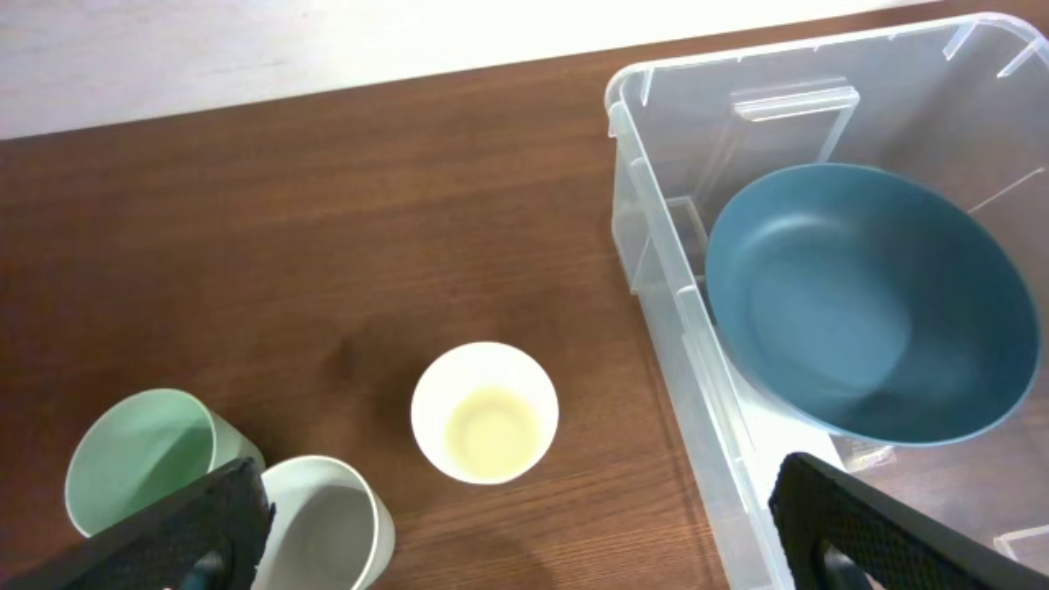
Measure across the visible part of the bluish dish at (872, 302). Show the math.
True size ≈ 17.6 cm
Edge pixels: (803, 414), (942, 197)
Size in pixels = √((942 - 803)² + (414 - 197)²) = 258 px
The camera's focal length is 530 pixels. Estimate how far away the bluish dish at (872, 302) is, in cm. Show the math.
Depth = focal length · true size / size in pixels = 530 · 17.6 / 258 = 36.2 cm
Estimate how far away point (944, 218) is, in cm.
36.0
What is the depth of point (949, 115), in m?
0.381
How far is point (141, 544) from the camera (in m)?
0.065
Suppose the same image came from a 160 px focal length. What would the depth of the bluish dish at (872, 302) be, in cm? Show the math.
Depth = focal length · true size / size in pixels = 160 · 17.6 / 258 = 10.9 cm
